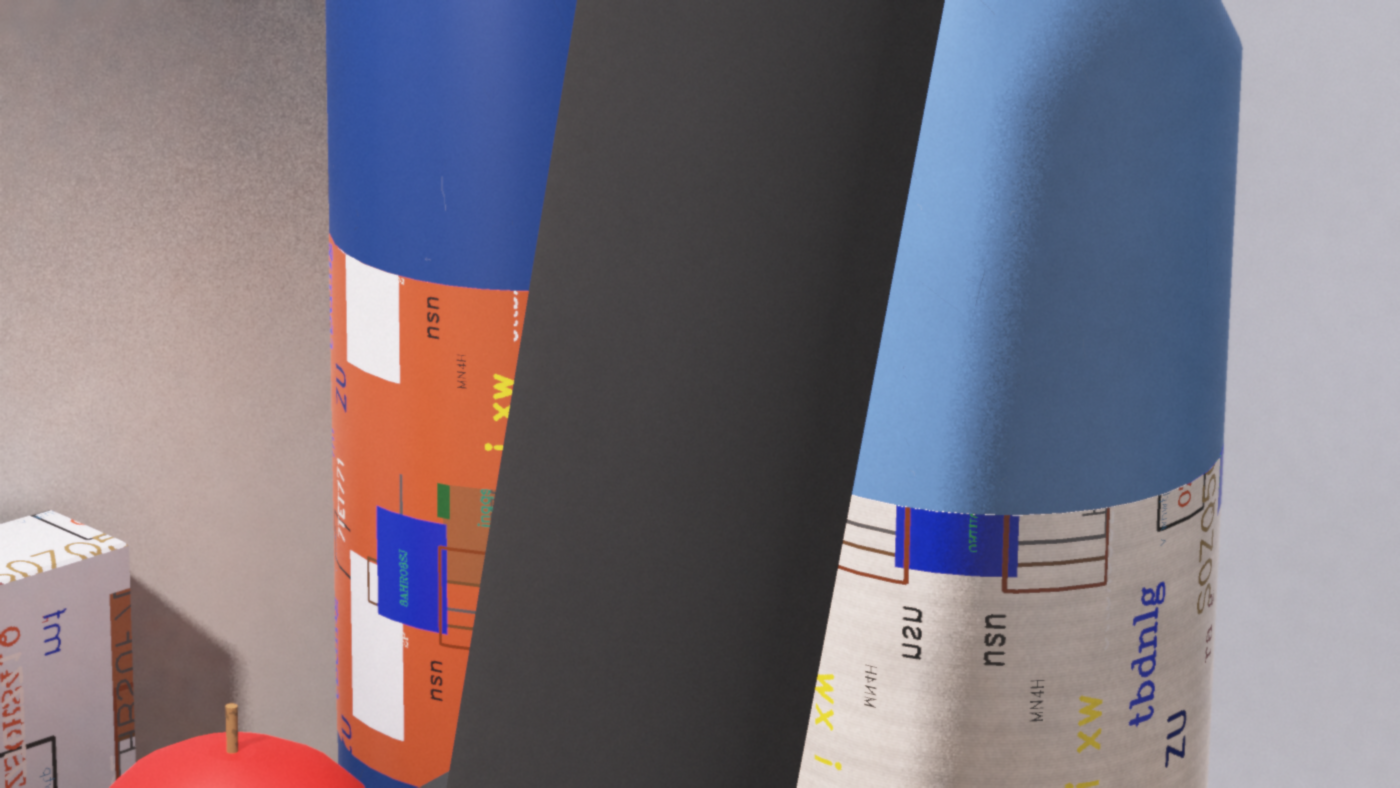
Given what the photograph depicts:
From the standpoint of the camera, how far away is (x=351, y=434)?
3.405 feet

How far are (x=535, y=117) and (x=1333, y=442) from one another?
2293 mm

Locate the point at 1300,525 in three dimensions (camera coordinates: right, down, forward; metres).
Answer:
(0.381, 0.084, 3.091)

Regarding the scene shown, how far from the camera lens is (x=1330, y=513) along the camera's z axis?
311.2 centimetres

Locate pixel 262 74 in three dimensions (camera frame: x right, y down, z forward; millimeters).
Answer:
(-96, -70, 1069)

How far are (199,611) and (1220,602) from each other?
1.915 metres

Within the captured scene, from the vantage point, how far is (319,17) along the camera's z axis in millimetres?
1071

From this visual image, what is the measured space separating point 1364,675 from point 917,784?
1.988 metres

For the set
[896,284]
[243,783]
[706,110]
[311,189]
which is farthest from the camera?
[311,189]

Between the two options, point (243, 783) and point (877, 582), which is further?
point (243, 783)

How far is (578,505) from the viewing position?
753 millimetres

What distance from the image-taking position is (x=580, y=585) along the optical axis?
0.755 metres

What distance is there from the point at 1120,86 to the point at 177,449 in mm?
302

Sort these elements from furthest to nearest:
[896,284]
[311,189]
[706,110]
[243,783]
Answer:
[311,189]
[243,783]
[896,284]
[706,110]

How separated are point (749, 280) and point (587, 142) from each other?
0.108 ft

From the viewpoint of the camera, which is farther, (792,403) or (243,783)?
(243,783)

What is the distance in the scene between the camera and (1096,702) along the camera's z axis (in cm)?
90.1

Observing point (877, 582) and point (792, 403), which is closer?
point (792, 403)

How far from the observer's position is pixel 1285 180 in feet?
12.470

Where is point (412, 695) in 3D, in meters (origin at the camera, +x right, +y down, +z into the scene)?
(-0.062, 0.065, 1.042)

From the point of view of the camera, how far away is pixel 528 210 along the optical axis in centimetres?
99.8

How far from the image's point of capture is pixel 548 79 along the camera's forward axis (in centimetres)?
98.9
